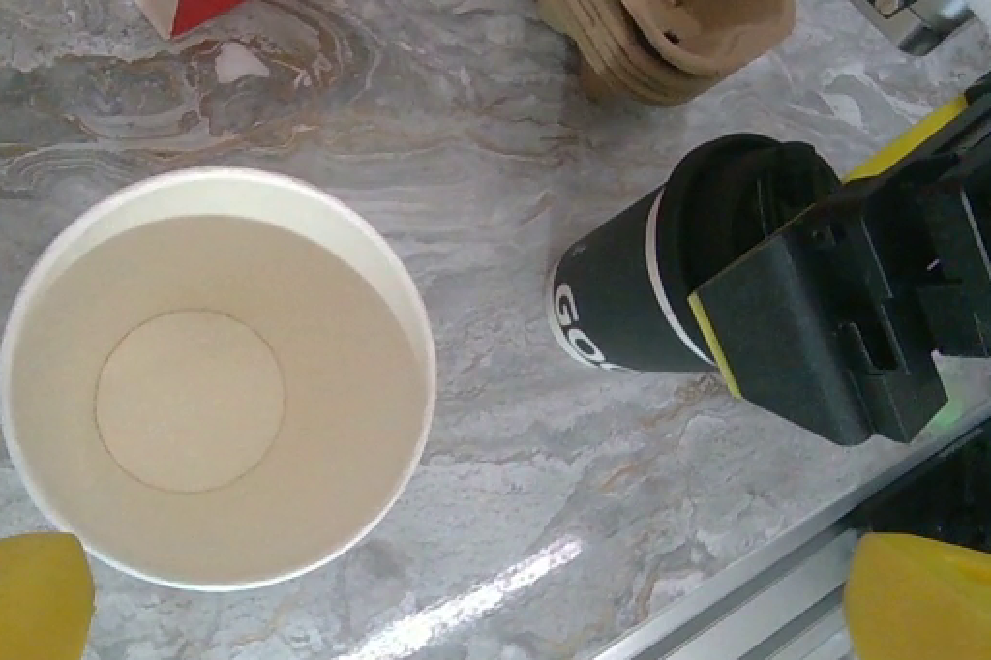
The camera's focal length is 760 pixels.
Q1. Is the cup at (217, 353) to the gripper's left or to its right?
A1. Left

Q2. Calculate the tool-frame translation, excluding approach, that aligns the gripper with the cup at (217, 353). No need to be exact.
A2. 9 cm to the left, 6 cm down

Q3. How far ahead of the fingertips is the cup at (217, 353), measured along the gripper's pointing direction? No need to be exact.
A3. 16 cm

